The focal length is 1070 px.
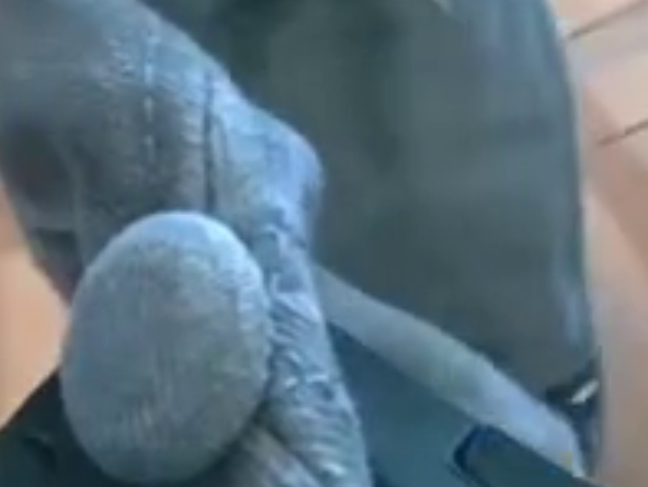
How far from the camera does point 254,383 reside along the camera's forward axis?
2.62 inches

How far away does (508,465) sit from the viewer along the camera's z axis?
7.4 cm

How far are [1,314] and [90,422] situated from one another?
0.35m

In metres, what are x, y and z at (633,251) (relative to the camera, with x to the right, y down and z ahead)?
(0.088, 0.001, 0.338)

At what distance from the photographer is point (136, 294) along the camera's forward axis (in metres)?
0.07

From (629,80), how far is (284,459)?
32.4 centimetres

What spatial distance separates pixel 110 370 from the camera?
2.62 inches

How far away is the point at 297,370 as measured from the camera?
0.227 feet

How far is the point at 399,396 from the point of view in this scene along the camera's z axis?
8.3 centimetres

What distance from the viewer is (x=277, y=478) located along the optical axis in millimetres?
65

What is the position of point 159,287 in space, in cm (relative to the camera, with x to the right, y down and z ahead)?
(-1.0, 0.3, 6.7)

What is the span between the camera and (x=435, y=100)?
14.8 cm

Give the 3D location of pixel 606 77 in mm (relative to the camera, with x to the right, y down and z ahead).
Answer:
(90, -56, 371)

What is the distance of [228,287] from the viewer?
2.65 inches
